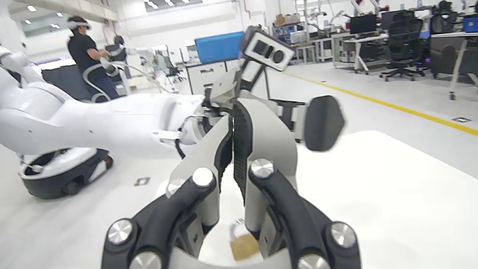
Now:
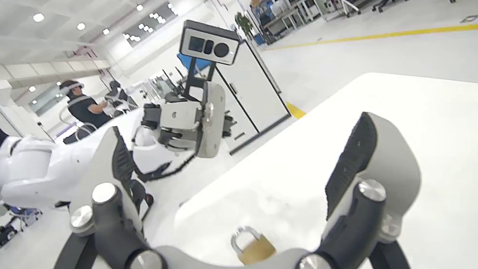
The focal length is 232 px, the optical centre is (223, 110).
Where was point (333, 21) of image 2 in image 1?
[341, 70]
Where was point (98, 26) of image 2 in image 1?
out of view
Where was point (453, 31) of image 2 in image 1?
[440, 124]
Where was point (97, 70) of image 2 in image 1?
[103, 18]
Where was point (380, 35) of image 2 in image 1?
[376, 101]
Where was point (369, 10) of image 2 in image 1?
[376, 75]
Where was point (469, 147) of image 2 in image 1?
[445, 225]
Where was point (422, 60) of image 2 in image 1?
[404, 138]
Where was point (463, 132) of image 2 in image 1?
[443, 211]
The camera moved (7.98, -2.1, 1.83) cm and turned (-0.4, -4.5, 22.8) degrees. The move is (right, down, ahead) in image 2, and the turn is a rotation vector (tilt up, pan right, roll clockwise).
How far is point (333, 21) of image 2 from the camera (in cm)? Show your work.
Same point in image 1: (341, 70)
Lens distortion: small
Corrected for the turn = (341, 70) rotated by (0.4, 4.5, -22.8) degrees = (338, 19)
Disparity in x = 338 - 333 = 5 px, too small to triangulate
Depth by eye ≈ 481.8 cm
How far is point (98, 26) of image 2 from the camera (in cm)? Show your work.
Same point in image 1: out of view, so can't triangulate
Depth by eye ≈ 617.4 cm
